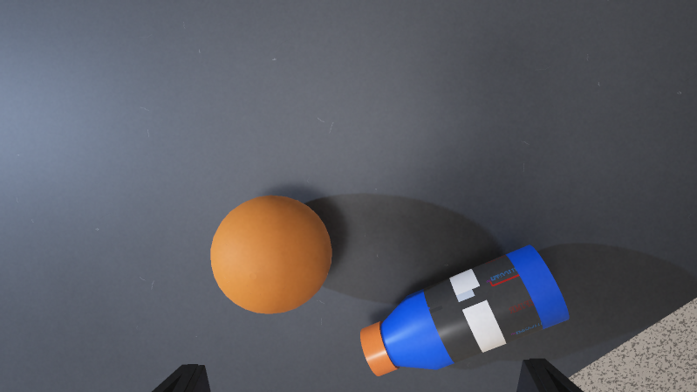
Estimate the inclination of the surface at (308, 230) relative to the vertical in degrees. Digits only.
25
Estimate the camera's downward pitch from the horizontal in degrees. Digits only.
77
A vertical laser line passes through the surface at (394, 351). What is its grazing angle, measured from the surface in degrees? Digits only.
63
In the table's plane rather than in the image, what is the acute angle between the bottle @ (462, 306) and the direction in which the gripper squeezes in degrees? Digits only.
26
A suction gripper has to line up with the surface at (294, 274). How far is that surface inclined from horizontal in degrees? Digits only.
36
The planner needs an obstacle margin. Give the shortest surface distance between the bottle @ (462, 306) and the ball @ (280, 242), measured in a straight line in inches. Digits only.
1.6
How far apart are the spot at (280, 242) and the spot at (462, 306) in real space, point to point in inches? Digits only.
4.1
